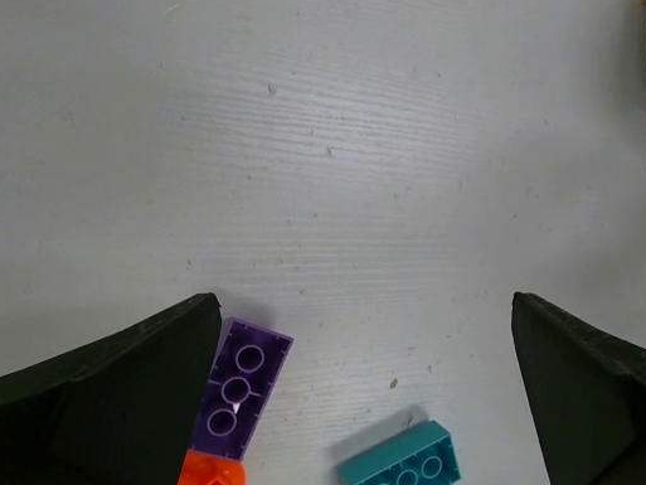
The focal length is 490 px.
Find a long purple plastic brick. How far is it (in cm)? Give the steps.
Position in the image: (253, 350)
Opposite edges: (209, 454), (263, 329)
Apparent size = sqrt((263 - 209)^2 + (454 - 329)^2) = 136 px
Real size ≈ 6.2 cm
Depth = focal length * real size / apparent size = 490 * 6.2 / 136 = 22.3 cm
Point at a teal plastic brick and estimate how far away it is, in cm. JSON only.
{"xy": [393, 476], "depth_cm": 26.9}
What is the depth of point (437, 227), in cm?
28.7
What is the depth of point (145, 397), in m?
0.105
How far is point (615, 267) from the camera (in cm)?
34.8
